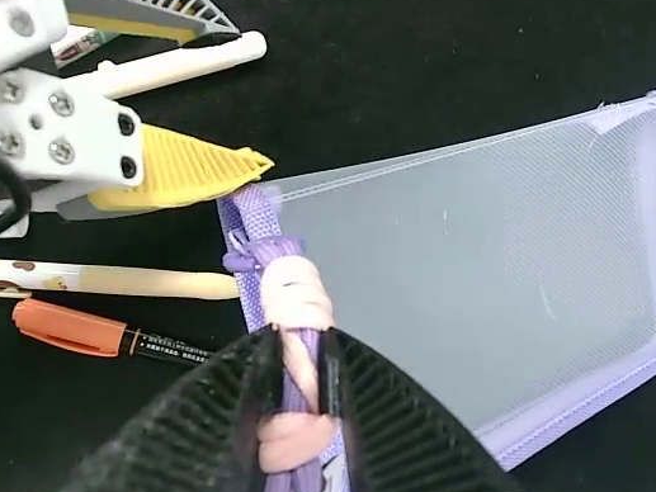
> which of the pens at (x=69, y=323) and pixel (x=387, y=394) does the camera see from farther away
The pens at (x=69, y=323)
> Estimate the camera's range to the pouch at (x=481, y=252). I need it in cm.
25.2 centimeters
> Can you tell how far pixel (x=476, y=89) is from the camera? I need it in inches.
10.7 inches
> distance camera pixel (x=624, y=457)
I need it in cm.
27.5 centimeters
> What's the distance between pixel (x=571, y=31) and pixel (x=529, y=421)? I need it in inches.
7.4 inches
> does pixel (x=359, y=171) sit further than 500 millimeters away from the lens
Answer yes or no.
No
